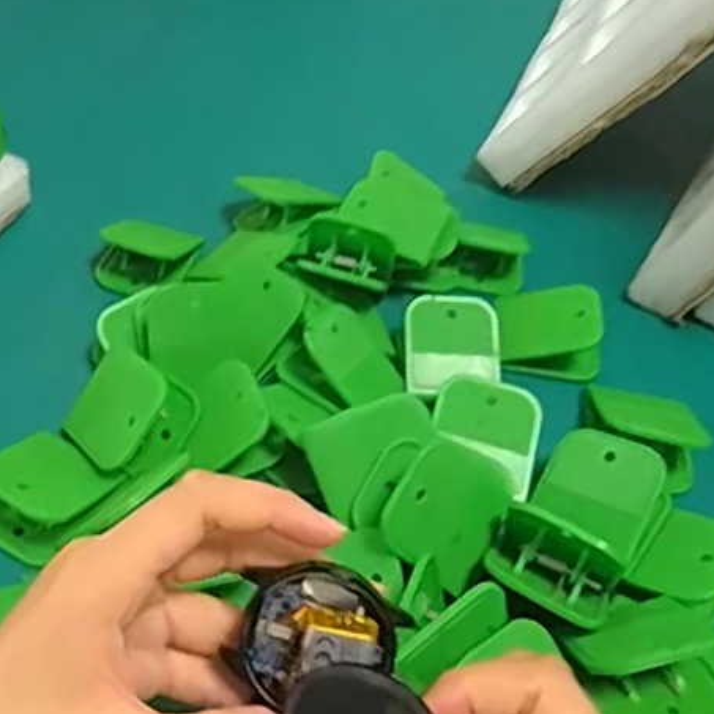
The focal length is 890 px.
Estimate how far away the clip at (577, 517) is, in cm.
36.1
